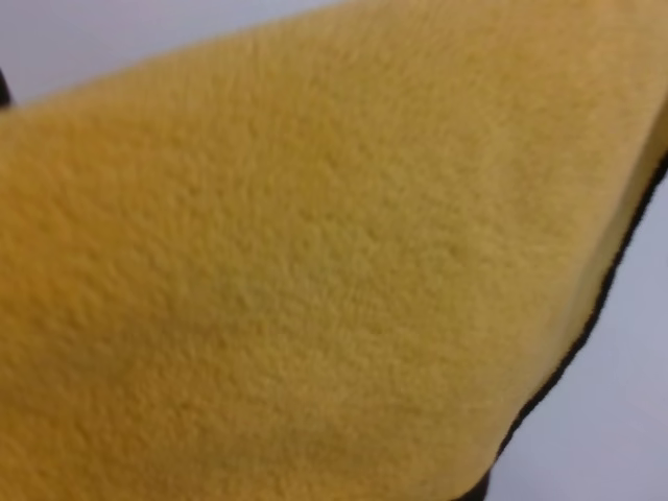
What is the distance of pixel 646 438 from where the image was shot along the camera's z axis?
2.578 ft

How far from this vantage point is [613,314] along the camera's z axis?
863 mm

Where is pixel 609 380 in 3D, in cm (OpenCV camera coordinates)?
(36.2, 16.2, 82.4)

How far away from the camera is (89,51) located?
395mm

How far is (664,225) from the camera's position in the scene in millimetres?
927

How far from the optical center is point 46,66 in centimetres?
38.1

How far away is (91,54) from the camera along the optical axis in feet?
1.30

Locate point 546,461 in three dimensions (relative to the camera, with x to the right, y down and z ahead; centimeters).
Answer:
(27.0, 25.6, 79.1)

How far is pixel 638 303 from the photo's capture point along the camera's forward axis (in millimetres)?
867

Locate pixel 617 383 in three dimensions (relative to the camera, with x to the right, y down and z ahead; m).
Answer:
(0.371, 0.166, 0.821)

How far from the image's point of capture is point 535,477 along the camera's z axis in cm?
78.5

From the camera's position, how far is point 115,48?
0.41 metres
